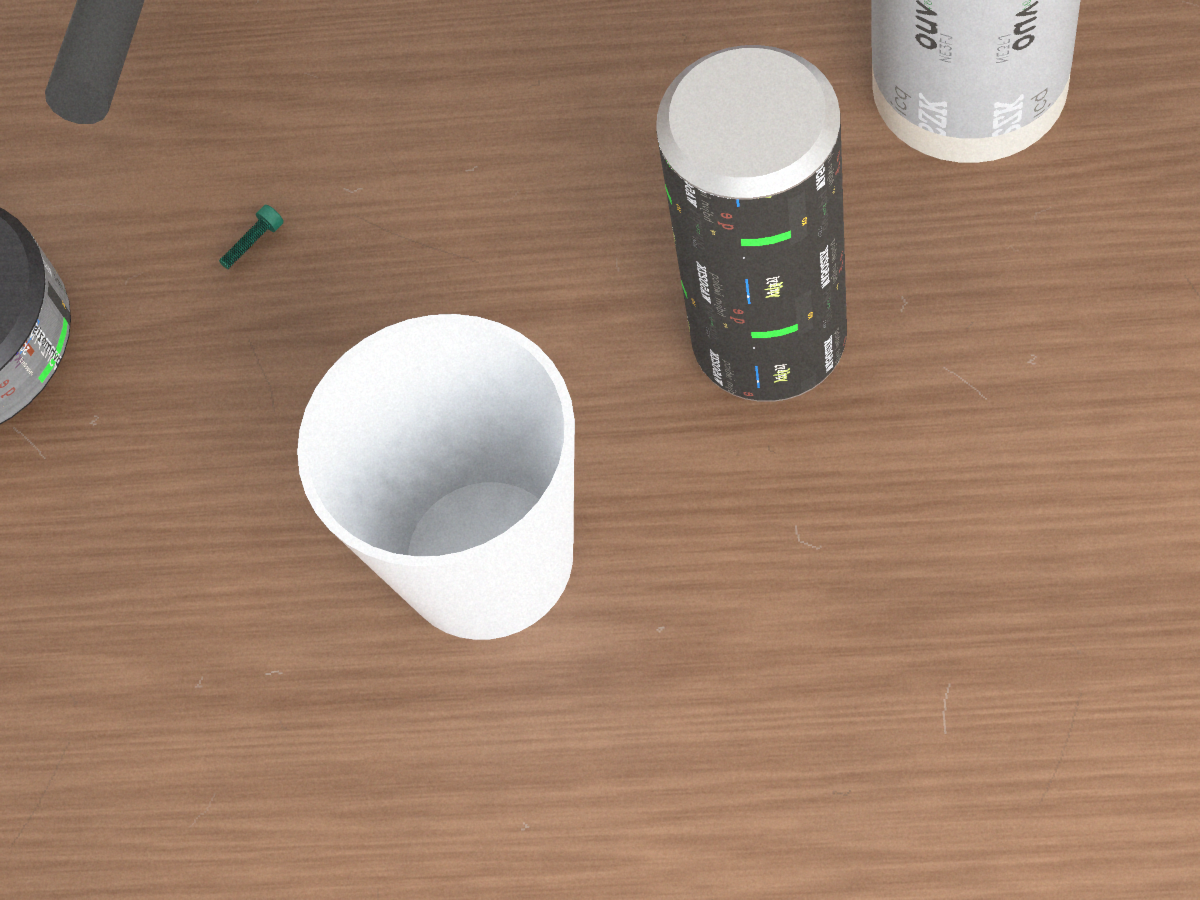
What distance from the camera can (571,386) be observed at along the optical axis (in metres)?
0.727

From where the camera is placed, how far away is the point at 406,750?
0.676 meters

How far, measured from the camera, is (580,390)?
28.57 inches

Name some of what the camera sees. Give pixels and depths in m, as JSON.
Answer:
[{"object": "bolt", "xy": [253, 234], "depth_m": 0.762}]

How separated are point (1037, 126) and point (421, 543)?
259 mm

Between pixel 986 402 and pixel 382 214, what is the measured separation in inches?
8.96

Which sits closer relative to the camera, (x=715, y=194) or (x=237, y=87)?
(x=715, y=194)

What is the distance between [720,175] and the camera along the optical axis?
23.55 inches

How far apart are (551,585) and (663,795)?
2.94 inches

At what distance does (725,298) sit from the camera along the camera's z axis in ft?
2.145

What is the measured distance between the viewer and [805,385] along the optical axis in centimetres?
70.6

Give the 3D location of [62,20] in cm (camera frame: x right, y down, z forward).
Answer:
(-21.0, -16.8, 82.5)

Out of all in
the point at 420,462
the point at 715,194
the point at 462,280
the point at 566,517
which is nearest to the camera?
the point at 715,194

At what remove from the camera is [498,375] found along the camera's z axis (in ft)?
2.147

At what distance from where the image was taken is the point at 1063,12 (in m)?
0.689

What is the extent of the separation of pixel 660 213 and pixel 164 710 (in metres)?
0.244

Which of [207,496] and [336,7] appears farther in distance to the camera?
[336,7]

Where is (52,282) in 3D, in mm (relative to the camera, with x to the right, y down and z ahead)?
(-193, -59, 744)
